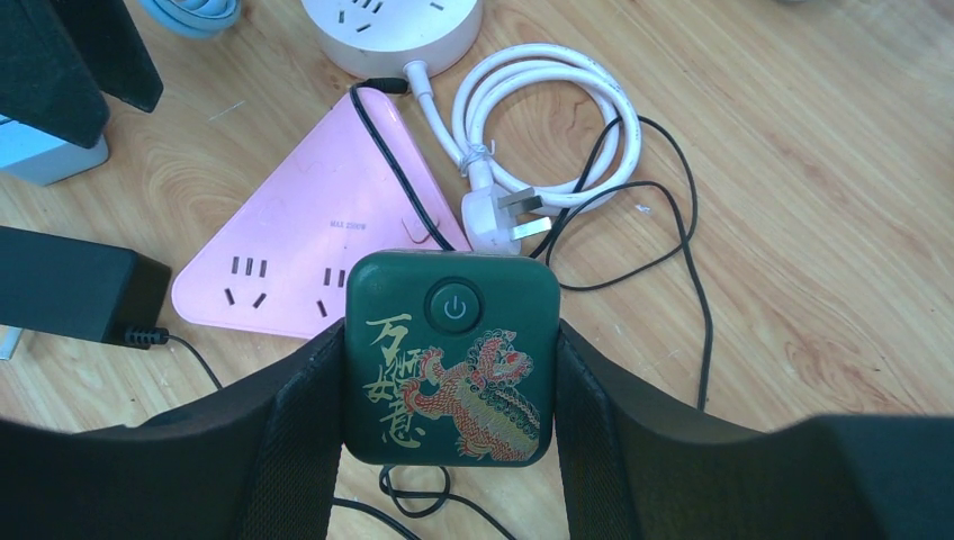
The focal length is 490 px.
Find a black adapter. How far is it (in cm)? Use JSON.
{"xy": [81, 287], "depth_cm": 21.3}
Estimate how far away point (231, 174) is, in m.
0.260
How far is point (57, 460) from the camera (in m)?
0.045
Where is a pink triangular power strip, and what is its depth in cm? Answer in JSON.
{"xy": [326, 214], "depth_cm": 21.4}
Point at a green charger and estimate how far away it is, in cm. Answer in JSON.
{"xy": [451, 312], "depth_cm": 12.2}
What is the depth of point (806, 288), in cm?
25.1
